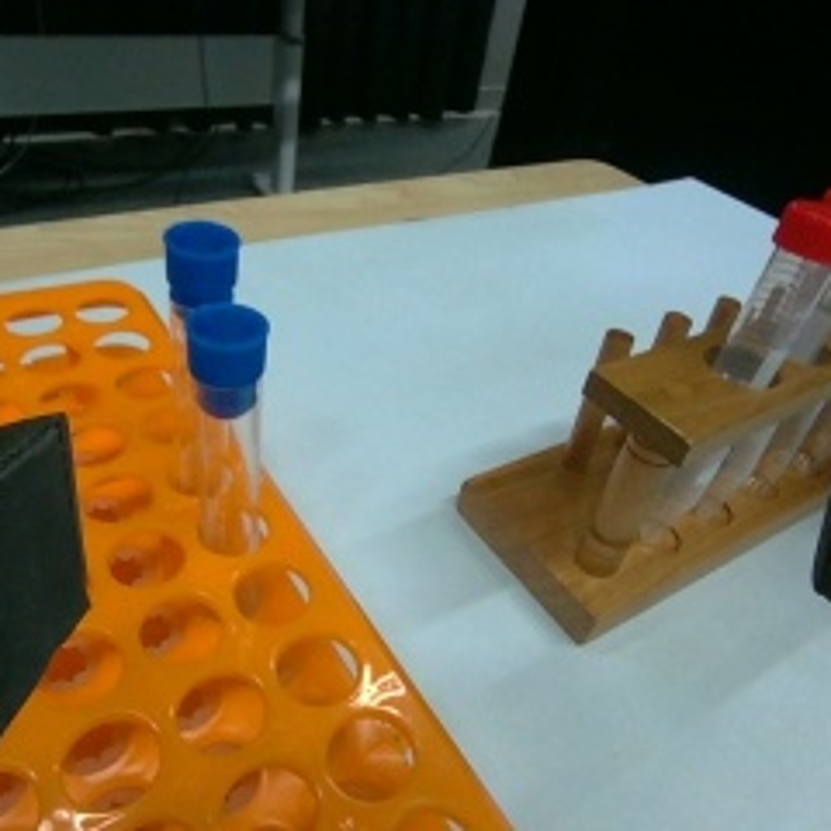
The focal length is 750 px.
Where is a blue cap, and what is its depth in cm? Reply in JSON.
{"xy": [202, 244], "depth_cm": 16.4}
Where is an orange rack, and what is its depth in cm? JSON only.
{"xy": [226, 711], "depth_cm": 16.0}
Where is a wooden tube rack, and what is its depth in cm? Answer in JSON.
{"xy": [666, 413], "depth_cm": 19.3}
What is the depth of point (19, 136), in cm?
193.0
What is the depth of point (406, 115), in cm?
250.1
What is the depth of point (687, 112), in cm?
120.2
